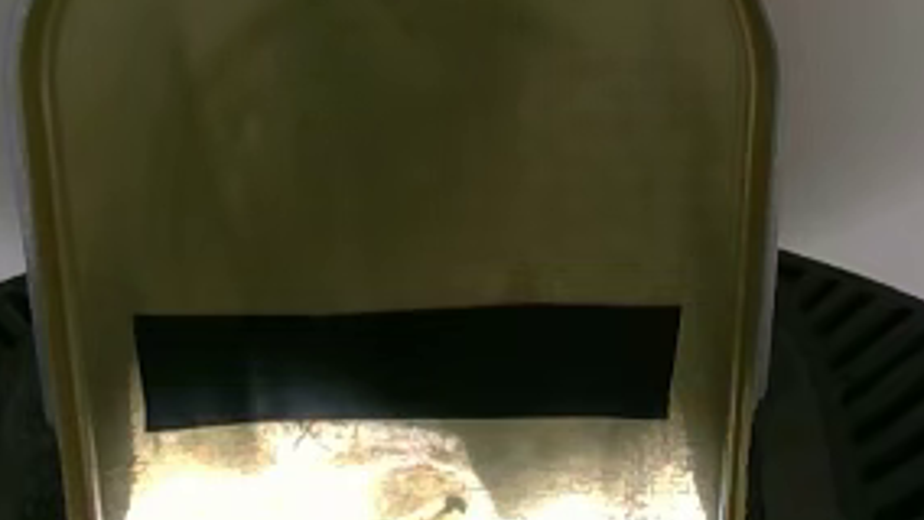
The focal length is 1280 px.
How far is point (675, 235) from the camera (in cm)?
9.3
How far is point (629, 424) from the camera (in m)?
0.098
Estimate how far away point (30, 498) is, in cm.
8.8
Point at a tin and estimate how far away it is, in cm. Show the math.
Location: (424, 76)
Edge pixels: (47, 407), (756, 407)
Apparent size = 756 - 47 = 709 px
True size ≈ 5.3 cm
Depth = focal length · true size / apparent size = 1280 · 5.3 / 709 = 9.6 cm
